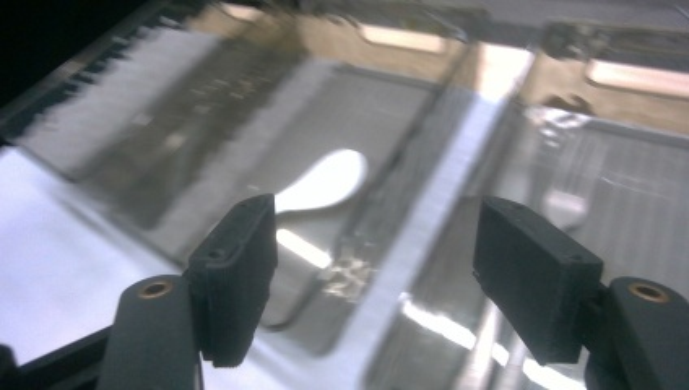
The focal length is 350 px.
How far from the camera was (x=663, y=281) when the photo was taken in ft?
0.656

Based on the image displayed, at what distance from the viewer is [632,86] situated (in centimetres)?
24.2

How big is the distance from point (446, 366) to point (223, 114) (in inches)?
12.18

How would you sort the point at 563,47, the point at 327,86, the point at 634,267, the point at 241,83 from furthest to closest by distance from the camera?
1. the point at 241,83
2. the point at 327,86
3. the point at 563,47
4. the point at 634,267

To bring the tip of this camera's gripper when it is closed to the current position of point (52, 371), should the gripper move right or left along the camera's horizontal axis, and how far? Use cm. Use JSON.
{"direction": "left", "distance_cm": 5.7}

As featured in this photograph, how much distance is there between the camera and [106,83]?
37.4 cm

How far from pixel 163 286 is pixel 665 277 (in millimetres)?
259

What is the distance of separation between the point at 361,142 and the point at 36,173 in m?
0.362

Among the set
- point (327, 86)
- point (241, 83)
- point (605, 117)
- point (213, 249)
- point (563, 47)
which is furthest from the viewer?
point (241, 83)

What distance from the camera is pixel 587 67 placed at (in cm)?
24.8

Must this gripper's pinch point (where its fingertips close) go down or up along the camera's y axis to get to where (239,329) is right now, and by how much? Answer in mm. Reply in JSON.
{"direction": "down", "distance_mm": 18}

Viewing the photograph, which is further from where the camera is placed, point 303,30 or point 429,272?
point 303,30

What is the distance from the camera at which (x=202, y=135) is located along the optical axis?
1.174ft

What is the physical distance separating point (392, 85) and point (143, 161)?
261 millimetres

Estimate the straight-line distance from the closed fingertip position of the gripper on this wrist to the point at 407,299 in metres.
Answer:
0.132

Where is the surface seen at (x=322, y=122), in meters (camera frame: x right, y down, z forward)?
(-0.019, -0.069, 0.333)

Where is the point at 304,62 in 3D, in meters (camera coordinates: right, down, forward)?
(-0.042, -0.146, 0.385)

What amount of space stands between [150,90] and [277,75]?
0.158m

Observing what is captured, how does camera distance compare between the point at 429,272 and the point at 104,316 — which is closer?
the point at 429,272

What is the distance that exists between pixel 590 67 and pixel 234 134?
30.1cm

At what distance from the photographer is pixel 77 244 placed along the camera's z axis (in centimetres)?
31.5

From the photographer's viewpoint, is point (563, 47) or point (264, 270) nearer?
point (264, 270)

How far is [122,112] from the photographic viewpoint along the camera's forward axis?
1.299ft

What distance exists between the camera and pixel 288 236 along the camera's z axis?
27.0 cm

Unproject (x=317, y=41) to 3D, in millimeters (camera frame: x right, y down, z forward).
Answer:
(-27, -164, 373)

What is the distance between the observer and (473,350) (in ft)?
0.661

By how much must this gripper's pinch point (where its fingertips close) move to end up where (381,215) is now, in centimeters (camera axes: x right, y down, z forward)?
(1.3, 0.3, 9.3)
